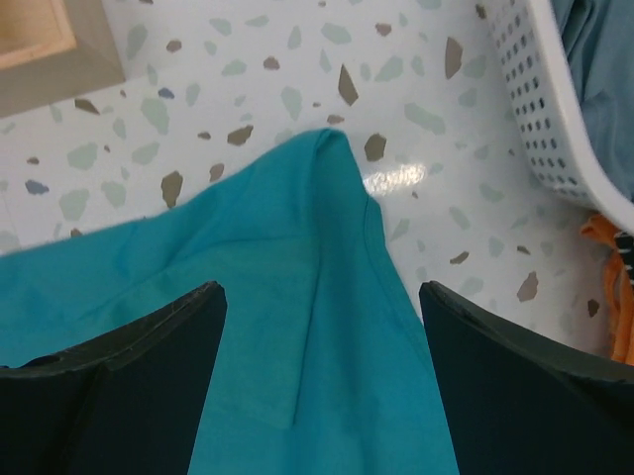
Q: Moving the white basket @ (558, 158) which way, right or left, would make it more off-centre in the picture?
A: right
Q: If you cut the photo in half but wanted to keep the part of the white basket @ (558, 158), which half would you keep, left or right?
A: right
